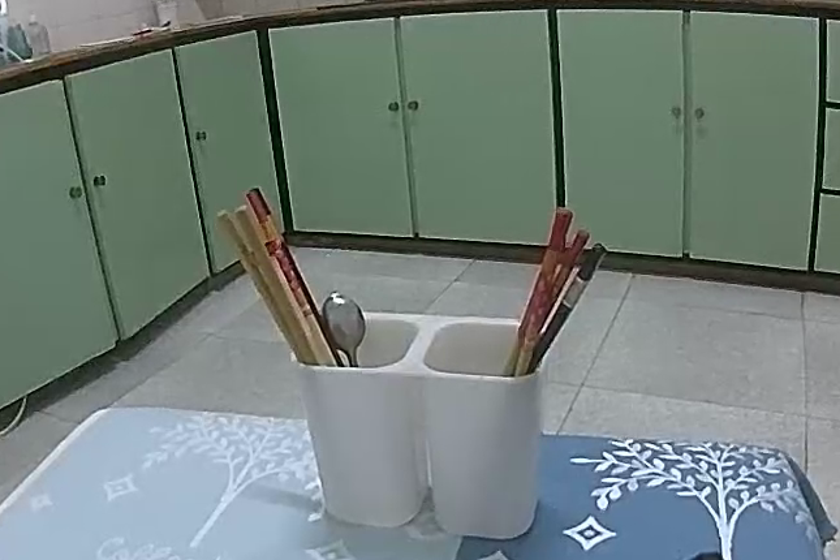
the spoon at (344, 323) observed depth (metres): 0.52
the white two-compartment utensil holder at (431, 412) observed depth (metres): 0.47
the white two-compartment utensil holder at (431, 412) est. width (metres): 0.14
